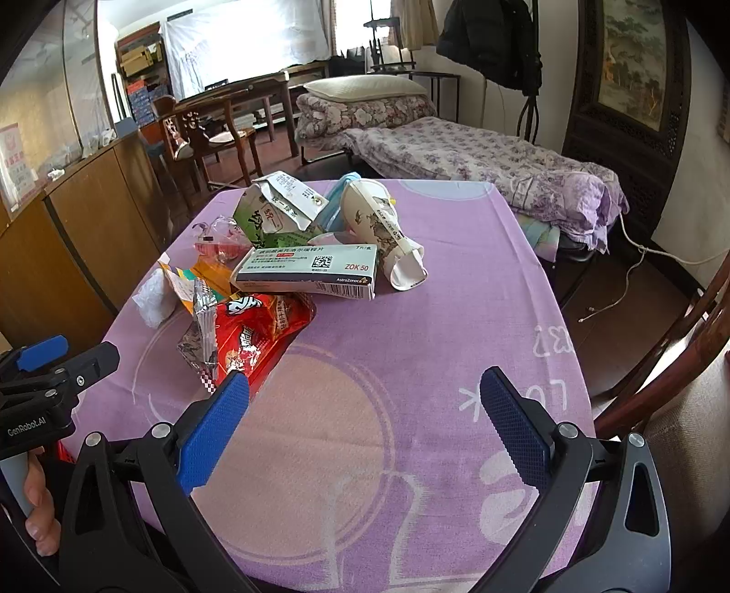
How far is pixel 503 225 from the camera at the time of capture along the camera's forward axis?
1.034 ft

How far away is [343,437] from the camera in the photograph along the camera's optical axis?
16.2 cm

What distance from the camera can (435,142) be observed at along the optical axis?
123.6 centimetres

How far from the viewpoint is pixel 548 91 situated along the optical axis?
978 mm

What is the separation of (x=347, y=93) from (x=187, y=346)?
155.6 centimetres

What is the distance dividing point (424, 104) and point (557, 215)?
130.8cm

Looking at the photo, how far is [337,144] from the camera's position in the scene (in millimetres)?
1300

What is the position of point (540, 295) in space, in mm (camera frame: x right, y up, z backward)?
(166, -3, -231)

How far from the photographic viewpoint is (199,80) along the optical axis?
6.808 feet

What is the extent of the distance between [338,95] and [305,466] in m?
1.596

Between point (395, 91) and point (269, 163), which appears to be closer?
point (395, 91)

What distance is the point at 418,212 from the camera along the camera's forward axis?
13.46 inches

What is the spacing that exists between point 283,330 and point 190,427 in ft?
0.443

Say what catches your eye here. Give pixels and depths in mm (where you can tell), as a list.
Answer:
- paper cup (383, 228): 210 mm
- wooden chair (675, 365)
- grey-white medicine box (310, 269): 194 mm
- red foil snack wrapper (260, 333): 208 mm
- bed (456, 146)

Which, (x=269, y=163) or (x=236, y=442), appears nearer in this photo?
(x=236, y=442)

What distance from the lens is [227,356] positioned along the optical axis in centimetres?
18.2

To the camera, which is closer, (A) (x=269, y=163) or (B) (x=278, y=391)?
(B) (x=278, y=391)

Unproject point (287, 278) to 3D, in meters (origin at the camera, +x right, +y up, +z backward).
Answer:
(-0.055, 0.010, -0.192)
